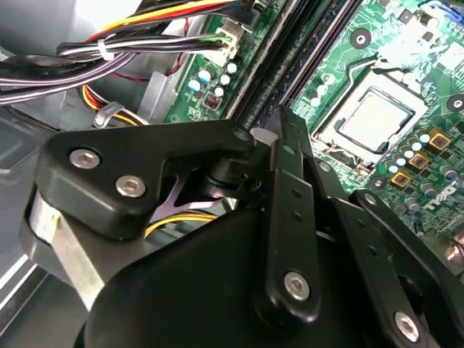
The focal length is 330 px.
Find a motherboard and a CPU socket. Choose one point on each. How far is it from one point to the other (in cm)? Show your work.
Motherboard: at (399, 69), depth: about 19.4 cm
CPU socket: at (372, 116), depth: about 20.7 cm
Difference across the image: about 2.9 cm
Depth difference = 20.7 - 19.4 = 1.3 cm
Distance = sqrt(difference across the image^2 + depth difference^2) = sqrt(2.9^2 + 1.3^2) = 3.2 cm
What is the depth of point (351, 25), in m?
0.185
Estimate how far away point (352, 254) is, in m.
0.082
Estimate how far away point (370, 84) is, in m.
0.197
